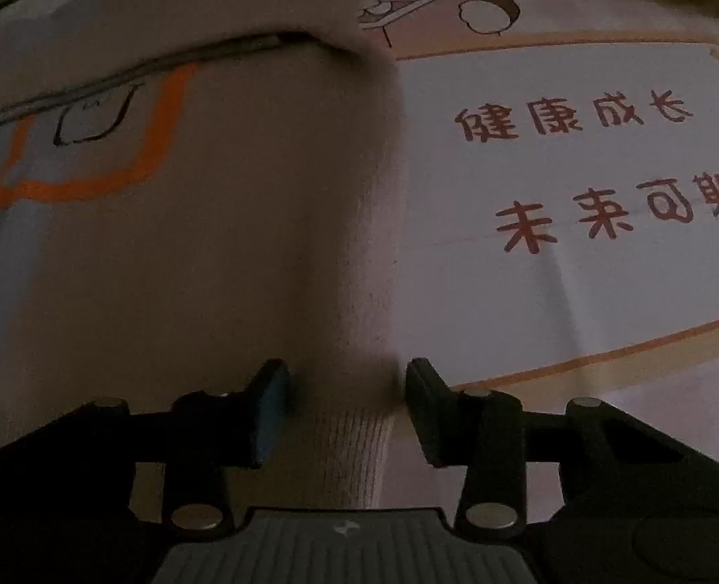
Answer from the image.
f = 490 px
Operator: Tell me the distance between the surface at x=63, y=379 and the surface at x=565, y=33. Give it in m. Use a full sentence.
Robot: From the surface at x=63, y=379 to the surface at x=565, y=33 it is 0.323 meters.
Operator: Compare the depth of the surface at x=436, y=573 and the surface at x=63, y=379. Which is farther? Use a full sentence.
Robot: When the surface at x=436, y=573 and the surface at x=63, y=379 are compared by camera distance, the farther is the surface at x=63, y=379.
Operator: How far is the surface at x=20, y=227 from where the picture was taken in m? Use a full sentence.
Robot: Relative to the camera, the surface at x=20, y=227 sits at a depth of 0.220 meters.
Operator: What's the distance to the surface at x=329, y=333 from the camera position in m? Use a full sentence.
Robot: In this image, the depth of the surface at x=329, y=333 is roughly 0.155 meters.
